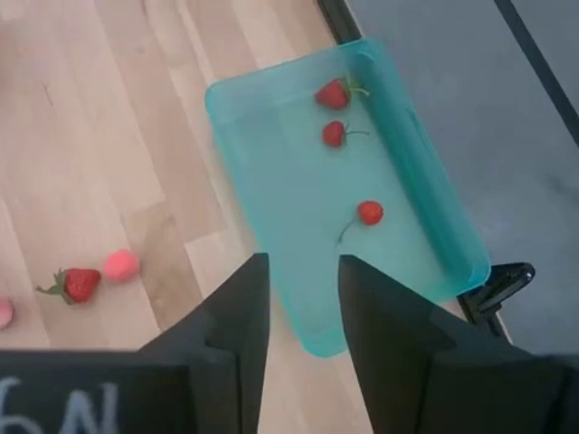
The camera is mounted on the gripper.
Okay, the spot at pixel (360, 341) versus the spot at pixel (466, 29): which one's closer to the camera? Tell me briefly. The spot at pixel (360, 341) is closer.
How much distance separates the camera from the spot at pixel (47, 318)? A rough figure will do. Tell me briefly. Maybe 13 inches.
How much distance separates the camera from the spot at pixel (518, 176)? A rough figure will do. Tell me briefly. That's 60 inches.
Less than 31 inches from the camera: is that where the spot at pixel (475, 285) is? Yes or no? yes
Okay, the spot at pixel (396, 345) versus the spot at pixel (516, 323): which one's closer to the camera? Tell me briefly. The spot at pixel (396, 345) is closer to the camera.
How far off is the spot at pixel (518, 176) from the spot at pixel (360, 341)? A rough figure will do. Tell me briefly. Around 65 inches.
